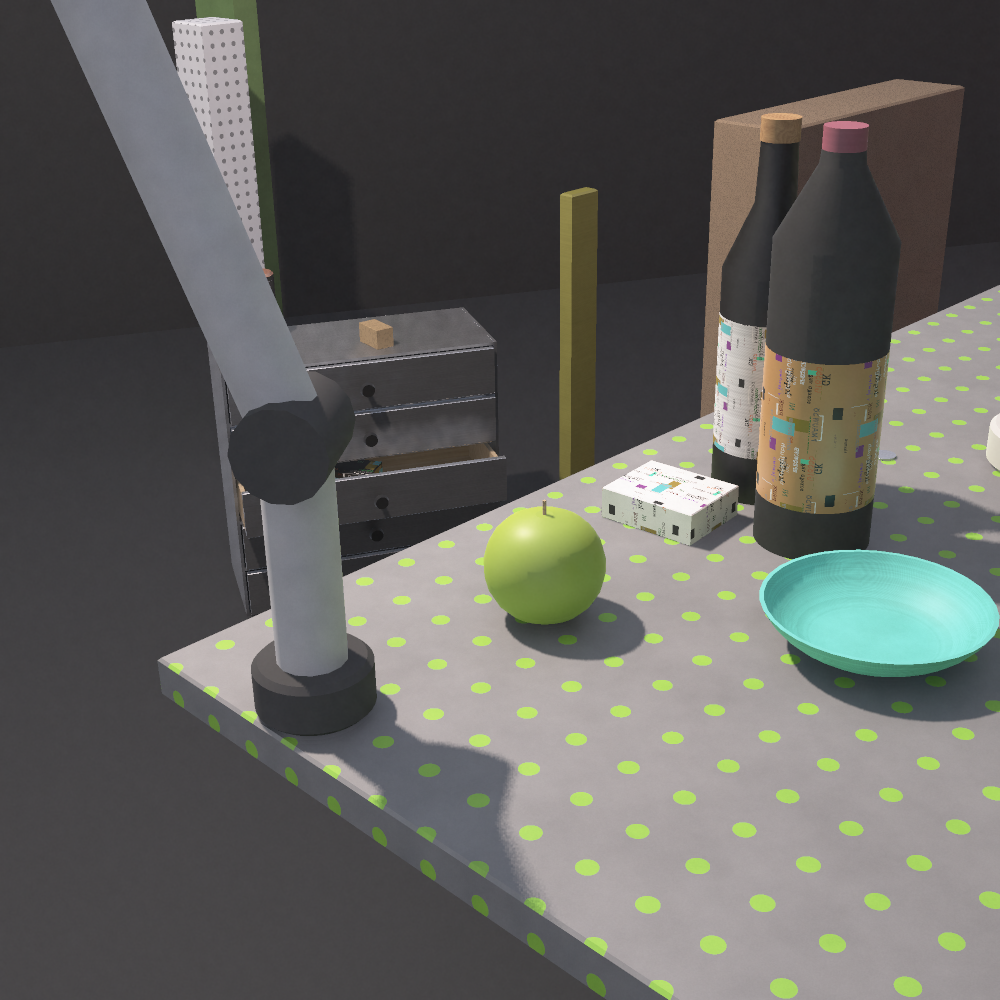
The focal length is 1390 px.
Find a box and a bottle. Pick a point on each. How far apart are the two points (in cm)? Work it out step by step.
Box: pixel (670, 502), depth ≈ 106.9 cm
Bottle: pixel (826, 356), depth ≈ 96.5 cm
Gap across the image ≈ 13.9 cm
Depth gap = 106.9 − 96.5 = 10.4 cm
Distance = √(gap across the image² + depth gap²) = √(13.9² + 10.4²) = 17.4 cm
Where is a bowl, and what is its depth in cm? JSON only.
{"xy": [878, 612], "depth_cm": 95.6}
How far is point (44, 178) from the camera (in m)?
4.041
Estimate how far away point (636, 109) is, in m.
4.492
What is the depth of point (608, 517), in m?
1.104
